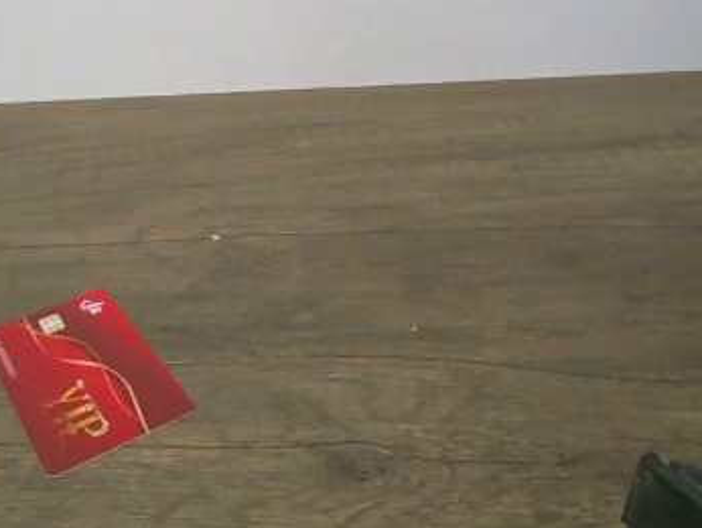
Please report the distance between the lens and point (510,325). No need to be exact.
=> 314 millimeters
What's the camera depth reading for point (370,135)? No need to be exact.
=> 448 millimeters
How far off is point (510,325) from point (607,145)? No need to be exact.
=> 170 millimeters
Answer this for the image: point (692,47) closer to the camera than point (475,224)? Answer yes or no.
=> No
